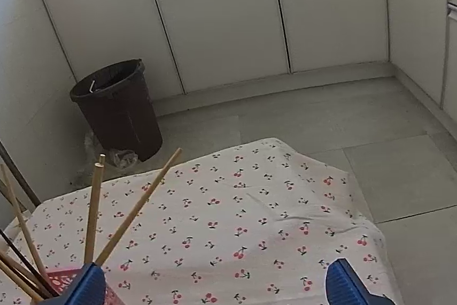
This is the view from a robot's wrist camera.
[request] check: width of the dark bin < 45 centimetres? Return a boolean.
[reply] True
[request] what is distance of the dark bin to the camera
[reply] 92.4 centimetres
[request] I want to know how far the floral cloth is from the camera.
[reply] 40.5 centimetres
